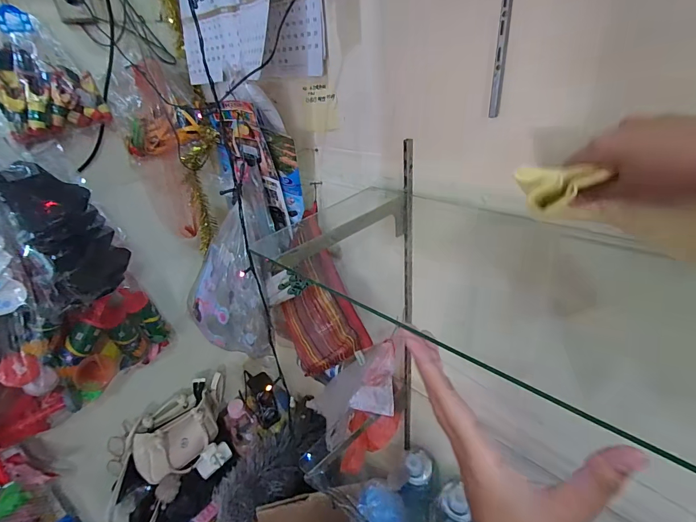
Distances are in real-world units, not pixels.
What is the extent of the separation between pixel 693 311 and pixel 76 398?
3.273ft

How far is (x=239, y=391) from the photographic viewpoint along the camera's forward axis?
3.870 ft

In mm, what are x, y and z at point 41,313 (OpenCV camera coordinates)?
(-559, 94, 616)

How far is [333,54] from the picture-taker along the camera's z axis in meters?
0.544

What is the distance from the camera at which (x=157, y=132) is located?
77.3 centimetres

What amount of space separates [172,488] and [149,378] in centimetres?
29.7

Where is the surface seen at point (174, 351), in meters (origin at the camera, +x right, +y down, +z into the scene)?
(-0.537, 0.274, 1.087)

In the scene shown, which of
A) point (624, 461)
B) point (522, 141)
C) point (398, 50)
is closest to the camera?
point (624, 461)

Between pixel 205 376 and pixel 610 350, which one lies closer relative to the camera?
pixel 610 350

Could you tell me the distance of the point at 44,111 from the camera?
591mm

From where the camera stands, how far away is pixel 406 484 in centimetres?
74.5

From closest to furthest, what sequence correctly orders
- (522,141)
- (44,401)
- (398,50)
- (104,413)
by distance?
(522,141) < (398,50) < (44,401) < (104,413)

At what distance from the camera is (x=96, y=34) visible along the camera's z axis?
2.127ft

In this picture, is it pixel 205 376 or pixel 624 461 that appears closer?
pixel 624 461

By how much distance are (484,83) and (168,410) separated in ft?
3.690

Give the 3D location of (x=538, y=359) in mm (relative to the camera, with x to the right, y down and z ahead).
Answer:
(260, 135, 538)

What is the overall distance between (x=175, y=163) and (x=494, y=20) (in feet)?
2.298

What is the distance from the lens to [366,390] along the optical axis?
2.312ft

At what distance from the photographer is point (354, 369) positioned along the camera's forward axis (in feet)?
2.383

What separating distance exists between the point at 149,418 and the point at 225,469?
0.838 feet

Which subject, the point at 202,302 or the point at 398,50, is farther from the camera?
the point at 202,302

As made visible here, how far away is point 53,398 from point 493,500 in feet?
2.692

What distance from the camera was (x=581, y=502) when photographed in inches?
8.71
